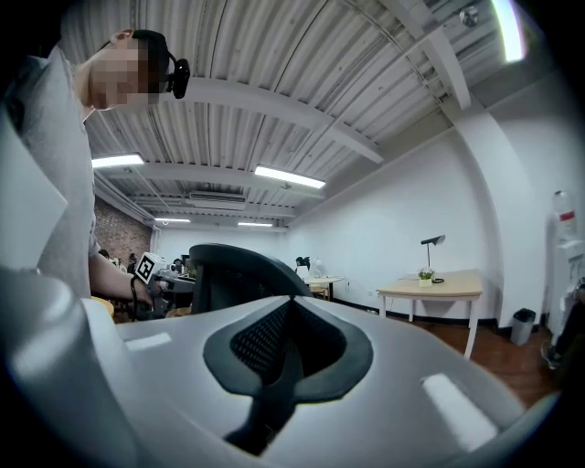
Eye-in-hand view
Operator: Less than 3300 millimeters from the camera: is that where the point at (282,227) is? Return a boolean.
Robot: false
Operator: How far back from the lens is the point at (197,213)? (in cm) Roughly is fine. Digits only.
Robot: 401
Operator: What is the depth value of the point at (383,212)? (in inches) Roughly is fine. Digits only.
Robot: 82
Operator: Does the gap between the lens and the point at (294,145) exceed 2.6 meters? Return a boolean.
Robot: false
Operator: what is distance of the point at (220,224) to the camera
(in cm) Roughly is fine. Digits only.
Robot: 433
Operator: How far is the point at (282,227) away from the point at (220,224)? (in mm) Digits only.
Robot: 2191
